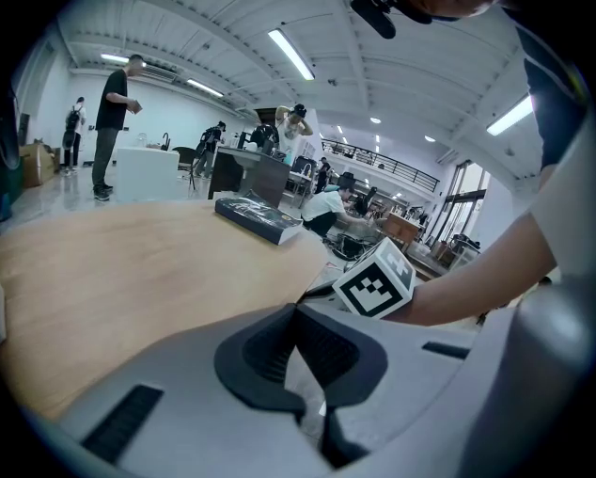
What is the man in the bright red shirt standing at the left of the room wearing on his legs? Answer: The man standing at the left wears a dark shirt, not a bright red one, with grey trousers.
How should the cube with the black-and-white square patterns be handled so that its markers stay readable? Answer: Avoid covering or smudging its patterned faces.
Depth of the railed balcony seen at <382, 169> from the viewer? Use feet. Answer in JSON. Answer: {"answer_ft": 15.4}
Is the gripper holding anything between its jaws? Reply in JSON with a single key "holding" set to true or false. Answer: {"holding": false}
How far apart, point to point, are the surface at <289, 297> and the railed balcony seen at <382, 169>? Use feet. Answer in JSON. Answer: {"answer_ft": 20.4}
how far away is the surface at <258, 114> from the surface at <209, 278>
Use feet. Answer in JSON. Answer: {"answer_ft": 19.5}
